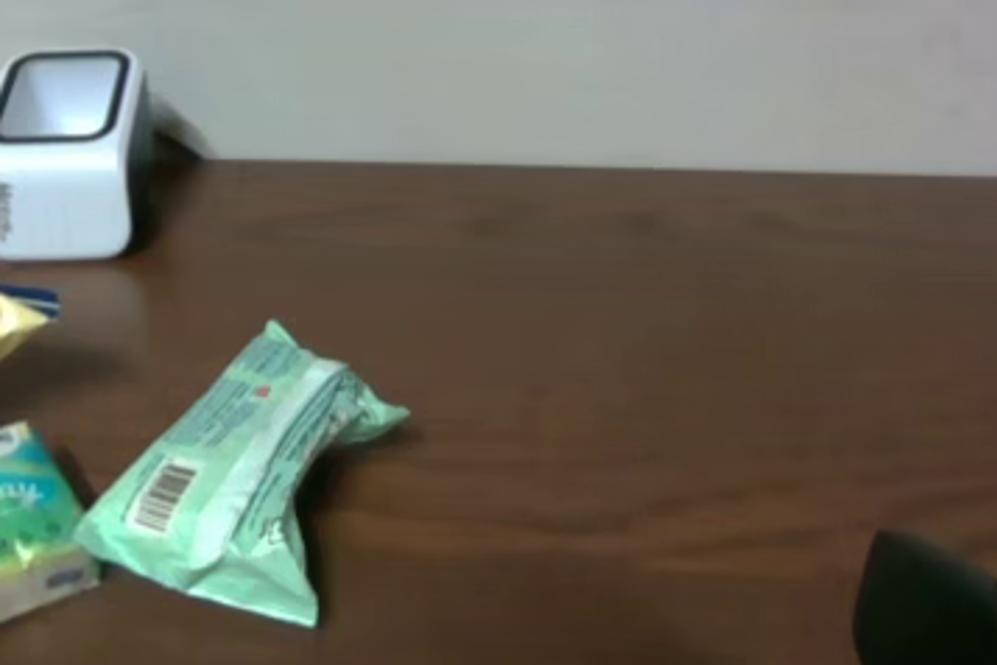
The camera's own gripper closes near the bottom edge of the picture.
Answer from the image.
- fingers to the pale green pack located at (191, 523) forward along the gripper's pointing direction: 163 millimetres
- TCP lateral offset to the pale green pack located at (191, 523): left 61 millimetres
